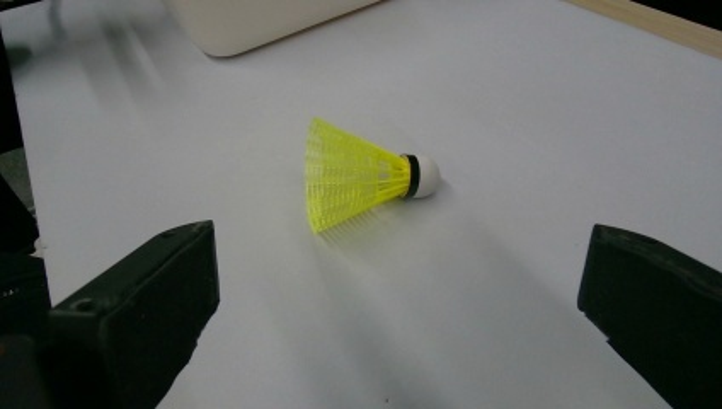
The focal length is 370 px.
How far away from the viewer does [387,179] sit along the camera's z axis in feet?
0.697

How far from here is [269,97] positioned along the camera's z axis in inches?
12.06

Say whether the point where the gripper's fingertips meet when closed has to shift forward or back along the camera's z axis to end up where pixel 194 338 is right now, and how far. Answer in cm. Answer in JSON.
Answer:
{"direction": "back", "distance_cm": 3.3}

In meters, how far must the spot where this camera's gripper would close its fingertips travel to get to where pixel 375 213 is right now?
0.113

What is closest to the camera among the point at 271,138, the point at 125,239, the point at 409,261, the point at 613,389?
the point at 613,389

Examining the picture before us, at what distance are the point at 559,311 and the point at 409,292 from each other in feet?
0.241

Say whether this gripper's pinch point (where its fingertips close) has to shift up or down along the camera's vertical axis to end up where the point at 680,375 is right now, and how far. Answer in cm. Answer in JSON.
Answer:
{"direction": "down", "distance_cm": 2.3}

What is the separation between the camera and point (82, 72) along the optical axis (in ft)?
1.157

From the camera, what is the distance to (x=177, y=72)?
0.342 metres

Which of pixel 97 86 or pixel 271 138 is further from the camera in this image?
pixel 97 86

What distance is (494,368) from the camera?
0.549 feet

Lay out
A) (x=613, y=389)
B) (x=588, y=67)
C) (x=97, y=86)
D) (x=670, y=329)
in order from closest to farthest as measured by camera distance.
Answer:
(x=670, y=329) < (x=613, y=389) < (x=588, y=67) < (x=97, y=86)

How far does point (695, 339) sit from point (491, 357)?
0.383ft

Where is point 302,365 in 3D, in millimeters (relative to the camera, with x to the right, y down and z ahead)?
(-27, 76, 176)

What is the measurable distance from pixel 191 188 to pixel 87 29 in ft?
0.992

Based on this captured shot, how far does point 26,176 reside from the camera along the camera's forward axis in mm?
284

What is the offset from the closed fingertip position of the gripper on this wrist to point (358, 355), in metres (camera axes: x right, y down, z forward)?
(-0.010, 0.063, 0.064)

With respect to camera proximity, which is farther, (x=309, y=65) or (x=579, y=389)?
(x=309, y=65)

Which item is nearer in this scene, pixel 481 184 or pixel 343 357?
pixel 343 357

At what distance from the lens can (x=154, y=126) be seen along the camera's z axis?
295 mm

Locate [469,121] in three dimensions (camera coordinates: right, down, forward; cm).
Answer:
(8.0, -6.1, 27.0)

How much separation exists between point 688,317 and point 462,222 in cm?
15.3

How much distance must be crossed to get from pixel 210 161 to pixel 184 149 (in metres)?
0.027

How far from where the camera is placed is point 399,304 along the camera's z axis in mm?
190

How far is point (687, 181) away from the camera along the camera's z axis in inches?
8.71

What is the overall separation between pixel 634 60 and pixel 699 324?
32.6 centimetres

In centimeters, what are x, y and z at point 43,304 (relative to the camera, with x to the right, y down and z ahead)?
(-18.1, 5.6, 21.0)
